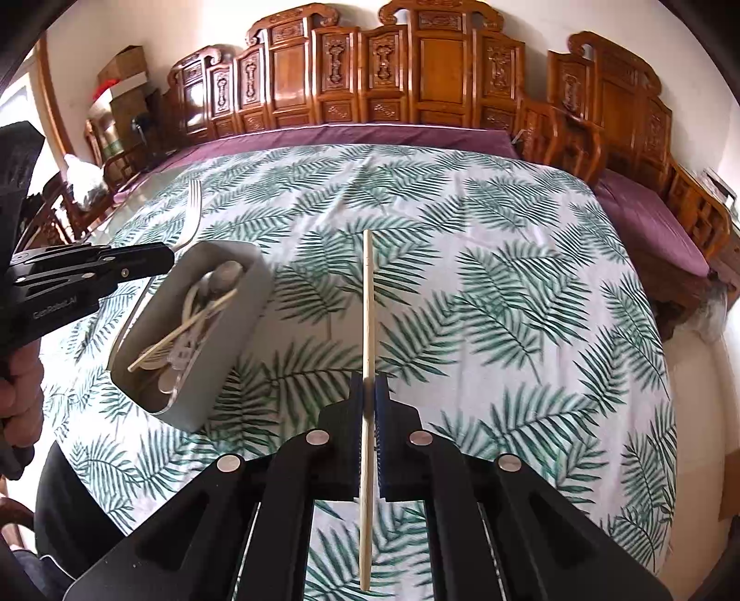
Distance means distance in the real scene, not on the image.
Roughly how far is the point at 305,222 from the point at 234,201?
0.649 feet

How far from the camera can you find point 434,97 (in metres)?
0.913

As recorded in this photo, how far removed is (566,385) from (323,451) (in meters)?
0.251

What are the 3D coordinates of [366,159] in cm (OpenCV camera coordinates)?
(-0.5, -31.0, 52.1)

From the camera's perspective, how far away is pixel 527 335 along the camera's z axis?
0.844 ft

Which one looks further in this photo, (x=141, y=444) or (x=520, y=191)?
(x=520, y=191)

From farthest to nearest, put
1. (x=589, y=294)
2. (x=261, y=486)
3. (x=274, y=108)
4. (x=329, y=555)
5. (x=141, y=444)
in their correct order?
(x=274, y=108) → (x=589, y=294) → (x=141, y=444) → (x=329, y=555) → (x=261, y=486)

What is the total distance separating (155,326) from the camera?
0.266 meters

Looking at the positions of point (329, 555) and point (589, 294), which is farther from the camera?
point (589, 294)

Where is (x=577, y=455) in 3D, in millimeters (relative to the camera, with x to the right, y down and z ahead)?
(185, 127, 178)

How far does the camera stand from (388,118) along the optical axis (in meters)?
1.030

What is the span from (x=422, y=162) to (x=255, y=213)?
328 mm

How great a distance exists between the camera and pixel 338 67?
0.916 meters

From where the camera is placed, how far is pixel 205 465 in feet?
0.660

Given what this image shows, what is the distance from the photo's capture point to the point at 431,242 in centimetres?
34.9

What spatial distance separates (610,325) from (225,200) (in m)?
0.663

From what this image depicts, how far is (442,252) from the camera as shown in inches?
13.25
